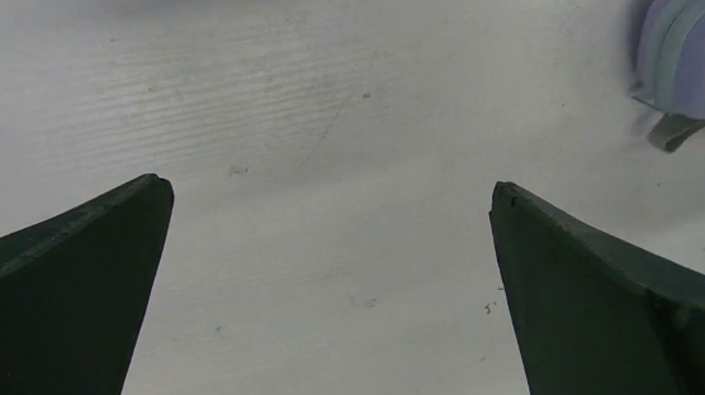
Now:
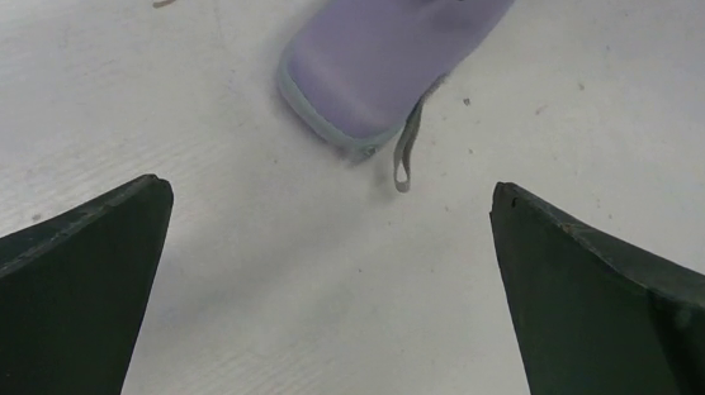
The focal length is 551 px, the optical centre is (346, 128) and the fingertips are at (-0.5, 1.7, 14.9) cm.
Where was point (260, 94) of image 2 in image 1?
[587, 38]
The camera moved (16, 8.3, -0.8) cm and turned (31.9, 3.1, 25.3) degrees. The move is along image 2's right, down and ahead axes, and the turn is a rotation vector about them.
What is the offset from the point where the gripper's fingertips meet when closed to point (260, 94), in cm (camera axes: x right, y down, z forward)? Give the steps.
In image 1: (587, 38)
Lens distortion: small
Without the rotation = (587, 38) rotated by (-31.9, -3.1, -25.3) degrees = (563, 253)
Shift in x = 563 - 260 = 303 px
Pixels from centre = 563 - 346 = 217 px
Depth = (focal length · move right - pixels from centre · move ahead) / shift = (551 · 16 - 217 · (-0.8)) / 303 = (8816 - (-173.6)) / 303 = 8989.6 / 303 = 29.7 cm
Right of the camera = (x - centre x) · depth / focal length = (260 - 346) · 29.7 / 551 = -4.6 cm
Down from the camera = (y - centre y) · depth / focal length = (94 - 128) · 29.7 / 551 = -1.8 cm
From the fingertips = (right, down, depth) - fingertips = (-4.6, -1.8, 29.7) - (-0.5, 1.7, 14.9) = (-4.1, -3.5, 14.8) cm
Between the fingers? no
